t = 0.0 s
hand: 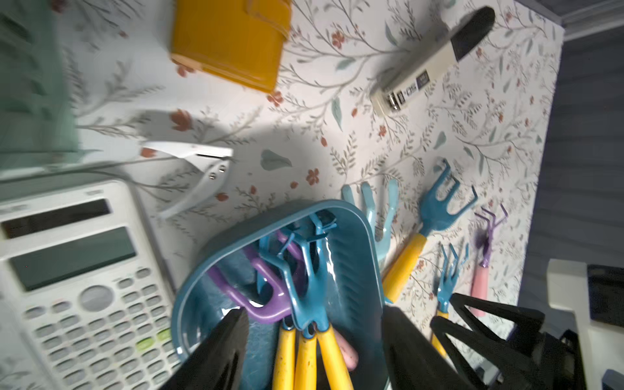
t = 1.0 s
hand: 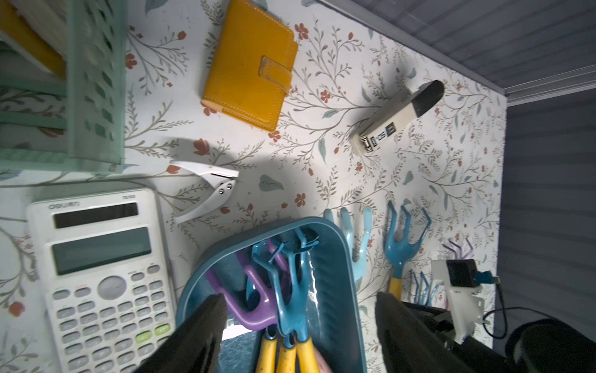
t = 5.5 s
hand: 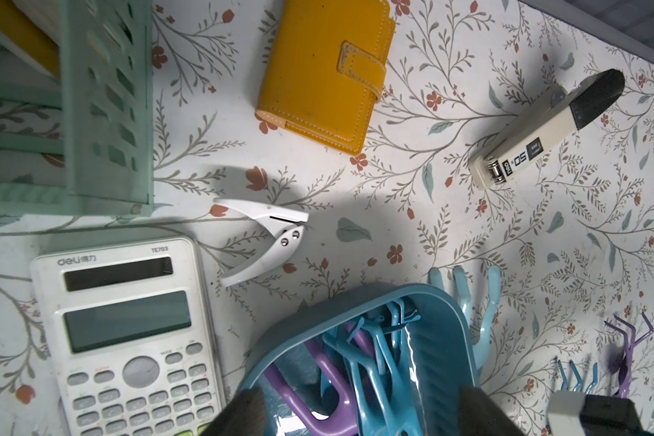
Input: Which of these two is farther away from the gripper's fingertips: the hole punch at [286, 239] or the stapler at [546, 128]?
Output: The stapler
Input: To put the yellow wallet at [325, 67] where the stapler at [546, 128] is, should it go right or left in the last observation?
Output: Right
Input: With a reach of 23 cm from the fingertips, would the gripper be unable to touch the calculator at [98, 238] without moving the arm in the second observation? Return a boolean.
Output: False
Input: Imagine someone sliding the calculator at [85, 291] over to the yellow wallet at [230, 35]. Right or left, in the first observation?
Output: Right
